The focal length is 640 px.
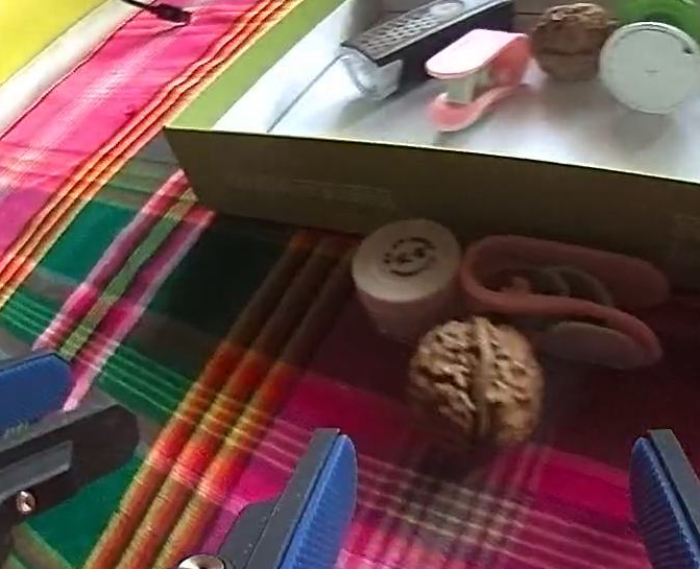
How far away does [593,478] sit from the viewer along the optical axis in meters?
0.12

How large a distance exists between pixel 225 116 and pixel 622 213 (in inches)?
5.49

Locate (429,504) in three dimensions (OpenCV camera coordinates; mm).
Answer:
(16, 46, 130)

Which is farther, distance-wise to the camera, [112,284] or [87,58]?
[87,58]

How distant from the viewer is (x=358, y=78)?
0.23 meters

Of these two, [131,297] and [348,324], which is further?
[131,297]

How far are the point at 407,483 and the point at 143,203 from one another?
157 mm

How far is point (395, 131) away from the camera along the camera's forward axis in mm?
217

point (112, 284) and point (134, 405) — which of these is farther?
point (112, 284)

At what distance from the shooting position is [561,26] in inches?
7.61

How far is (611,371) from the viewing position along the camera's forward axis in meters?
0.14

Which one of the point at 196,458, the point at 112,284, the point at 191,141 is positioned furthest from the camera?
the point at 112,284

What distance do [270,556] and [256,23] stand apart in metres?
0.30

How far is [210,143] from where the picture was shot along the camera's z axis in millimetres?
185

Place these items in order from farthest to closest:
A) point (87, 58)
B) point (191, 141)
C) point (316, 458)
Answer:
point (87, 58) → point (191, 141) → point (316, 458)

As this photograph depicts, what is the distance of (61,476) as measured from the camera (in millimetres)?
127

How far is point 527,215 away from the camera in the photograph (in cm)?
14.6

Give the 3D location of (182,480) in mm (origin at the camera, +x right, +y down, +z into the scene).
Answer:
(-43, 48, 152)

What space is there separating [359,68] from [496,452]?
150mm

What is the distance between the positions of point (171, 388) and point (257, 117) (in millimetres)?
106

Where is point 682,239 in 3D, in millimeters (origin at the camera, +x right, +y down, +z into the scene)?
(73, -10, 128)

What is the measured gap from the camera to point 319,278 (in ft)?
0.60
